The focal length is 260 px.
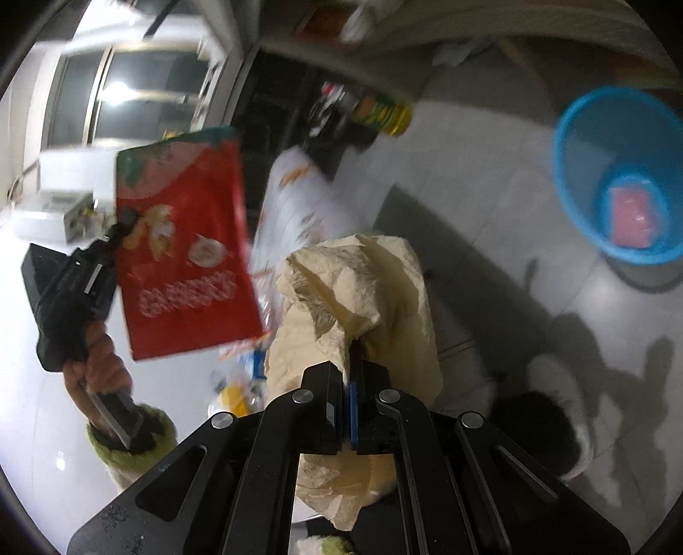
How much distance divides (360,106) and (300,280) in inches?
34.55

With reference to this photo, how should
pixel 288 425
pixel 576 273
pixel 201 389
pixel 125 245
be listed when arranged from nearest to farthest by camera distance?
pixel 288 425
pixel 125 245
pixel 576 273
pixel 201 389

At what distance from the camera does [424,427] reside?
65 mm

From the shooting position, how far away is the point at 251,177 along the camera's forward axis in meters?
1.335

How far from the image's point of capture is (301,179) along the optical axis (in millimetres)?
484

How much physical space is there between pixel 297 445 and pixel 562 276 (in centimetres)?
54.9

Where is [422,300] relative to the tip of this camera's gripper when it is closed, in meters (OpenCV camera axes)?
(0.036, -0.027, 0.001)

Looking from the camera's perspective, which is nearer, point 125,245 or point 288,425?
point 288,425

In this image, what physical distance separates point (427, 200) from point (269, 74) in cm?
97.5

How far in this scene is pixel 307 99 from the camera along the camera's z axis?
42.78 inches

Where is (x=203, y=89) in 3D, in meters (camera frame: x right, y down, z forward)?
(-0.847, -1.117, 1.052)

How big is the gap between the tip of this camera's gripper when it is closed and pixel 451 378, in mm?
79

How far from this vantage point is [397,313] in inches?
5.20

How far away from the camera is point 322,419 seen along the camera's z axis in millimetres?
75

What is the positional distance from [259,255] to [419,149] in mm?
654

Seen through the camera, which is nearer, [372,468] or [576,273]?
[372,468]

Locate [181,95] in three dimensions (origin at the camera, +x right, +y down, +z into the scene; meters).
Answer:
(-1.013, -1.123, 1.047)

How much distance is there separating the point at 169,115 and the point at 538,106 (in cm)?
181.9

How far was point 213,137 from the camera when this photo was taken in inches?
7.09

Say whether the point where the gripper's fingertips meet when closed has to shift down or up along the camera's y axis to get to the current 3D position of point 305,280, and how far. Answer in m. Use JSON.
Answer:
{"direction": "up", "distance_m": 0.037}

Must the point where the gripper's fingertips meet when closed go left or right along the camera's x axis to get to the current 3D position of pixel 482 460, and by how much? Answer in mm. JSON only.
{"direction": "right", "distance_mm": 34}

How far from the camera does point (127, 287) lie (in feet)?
0.496

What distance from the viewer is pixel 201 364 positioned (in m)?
0.721

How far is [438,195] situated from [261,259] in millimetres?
542

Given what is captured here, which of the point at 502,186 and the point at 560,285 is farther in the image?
the point at 502,186

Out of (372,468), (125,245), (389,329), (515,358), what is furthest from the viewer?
(515,358)

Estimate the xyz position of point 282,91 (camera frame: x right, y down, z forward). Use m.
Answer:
(-0.326, -0.934, 1.016)
